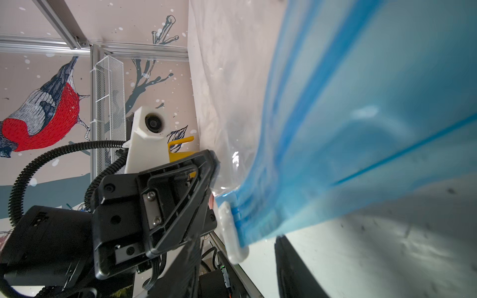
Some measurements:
horizontal and vertical fingertip correction for the blue strip @ column 343, row 180: Right: 59 millimetres; up: 31 millimetres.
TCP to the blue strip @ column 343, row 180 along tool axis: 13 millimetres.
